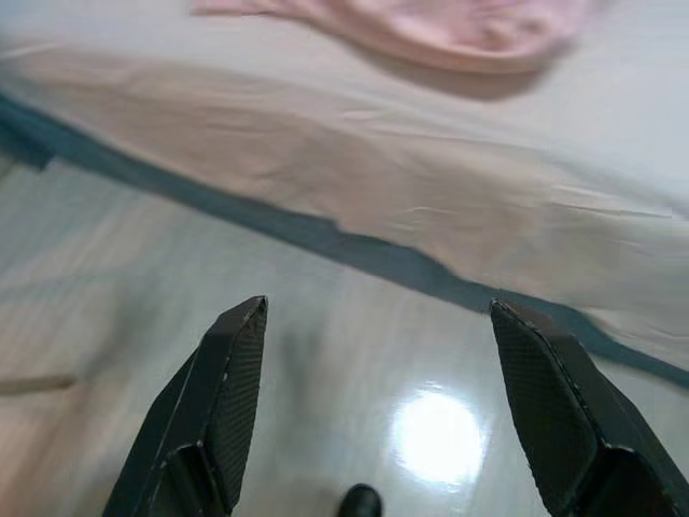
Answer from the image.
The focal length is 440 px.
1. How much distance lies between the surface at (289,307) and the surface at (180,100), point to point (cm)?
39.7 centimeters
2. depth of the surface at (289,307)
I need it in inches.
29.5 inches
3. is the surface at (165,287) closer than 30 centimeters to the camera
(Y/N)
N
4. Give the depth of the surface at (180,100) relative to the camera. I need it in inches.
17.8 inches
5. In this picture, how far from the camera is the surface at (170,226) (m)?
0.840 meters
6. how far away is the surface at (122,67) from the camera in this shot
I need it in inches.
17.9 inches
